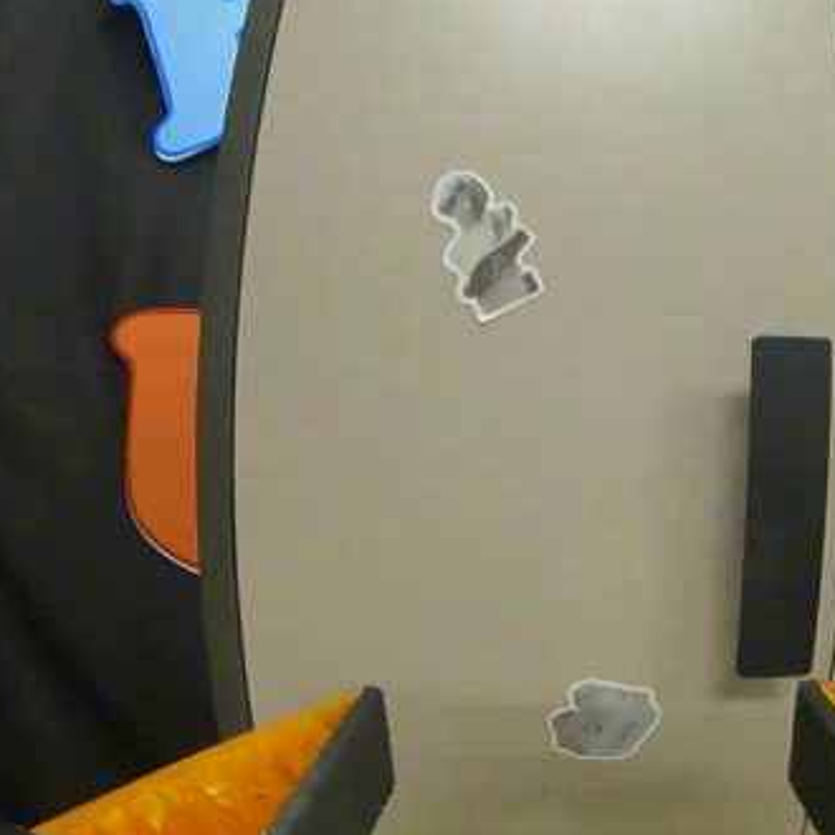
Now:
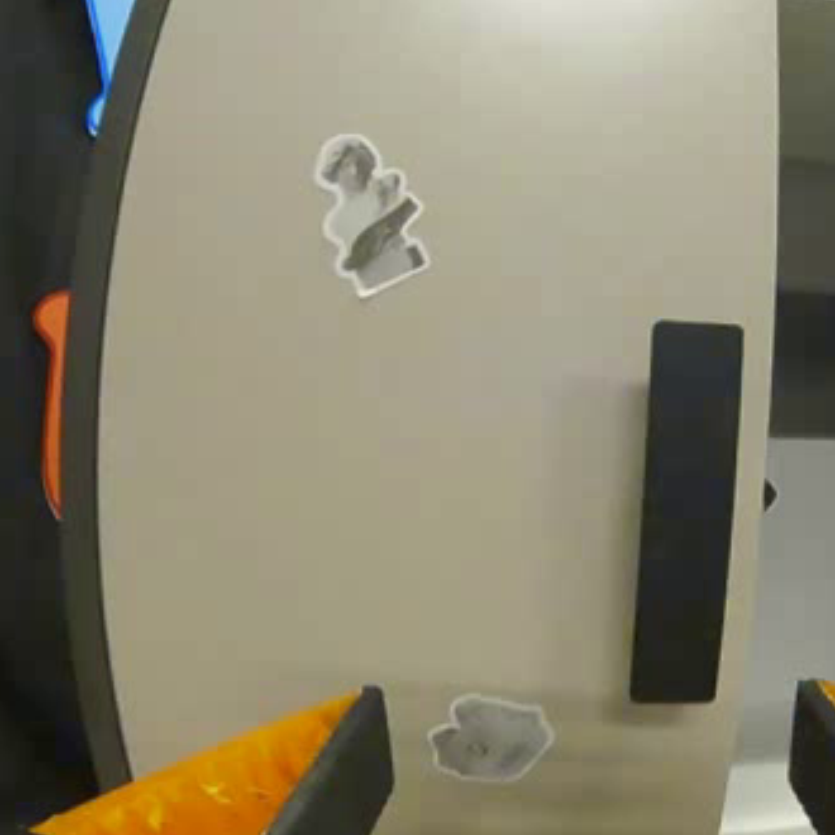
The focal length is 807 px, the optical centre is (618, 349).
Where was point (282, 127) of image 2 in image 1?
[386, 159]
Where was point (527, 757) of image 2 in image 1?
[637, 735]
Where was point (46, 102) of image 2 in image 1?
[109, 126]
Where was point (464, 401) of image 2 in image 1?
[578, 415]
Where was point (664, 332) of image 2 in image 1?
[761, 347]
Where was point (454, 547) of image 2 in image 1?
[570, 550]
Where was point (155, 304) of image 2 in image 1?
[278, 333]
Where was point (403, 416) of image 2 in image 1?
[522, 431]
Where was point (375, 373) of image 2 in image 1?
[494, 392]
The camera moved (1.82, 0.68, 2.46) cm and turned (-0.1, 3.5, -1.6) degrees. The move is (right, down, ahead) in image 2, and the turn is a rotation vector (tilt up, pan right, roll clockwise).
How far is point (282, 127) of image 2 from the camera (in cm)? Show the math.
Same point in image 1: (386, 159)
Lens distortion: too large to triangulate
Estimated depth ≈ 25.9 cm
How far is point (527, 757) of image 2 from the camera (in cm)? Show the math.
Same point in image 1: (637, 735)
Lens distortion: too large to triangulate
Estimated depth ≈ 26.4 cm
